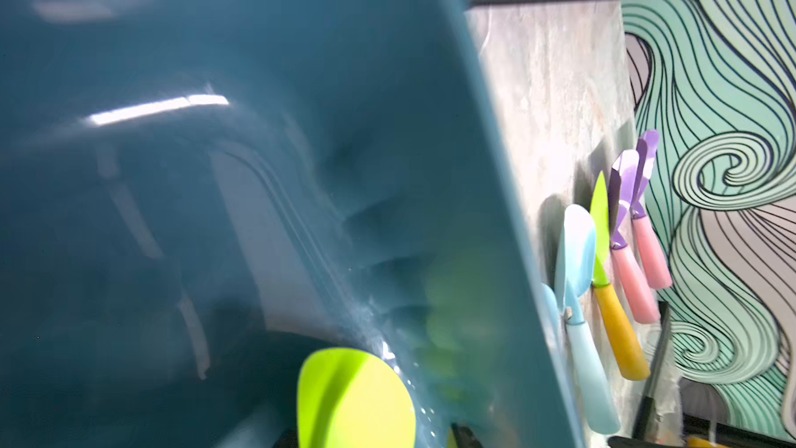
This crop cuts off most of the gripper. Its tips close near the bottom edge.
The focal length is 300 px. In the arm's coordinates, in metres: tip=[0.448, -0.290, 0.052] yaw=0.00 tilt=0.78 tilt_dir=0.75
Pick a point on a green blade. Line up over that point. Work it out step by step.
Green blade: pixel (356, 414)
Spot straight below the gripper: (352, 420)
Gap right in the image ≈ 0.002 m
Gap up in the image ≈ 0.001 m
Image right, in the arm's axes = (cos(yaw), sin(yaw)) = (cos(0.00), sin(0.00)) = (1.000, 0.000)
Image up, in the arm's axes = (-sin(yaw), cos(yaw)) = (0.000, 1.000)
Move = gap right × image right + gap up × image up = 0.002 × (1.000, 0.000) + 0.001 × (0.000, 1.000) = (0.002, 0.001) m
Goal = tip + move = (0.448, -0.290) + (0.002, 0.001) = (0.450, -0.289) m
Distance to move = √(0.002² + 0.001²) = 0.002 m
Lined up before the move (within 0.02 m)? 0.002 < 0.02, so yes
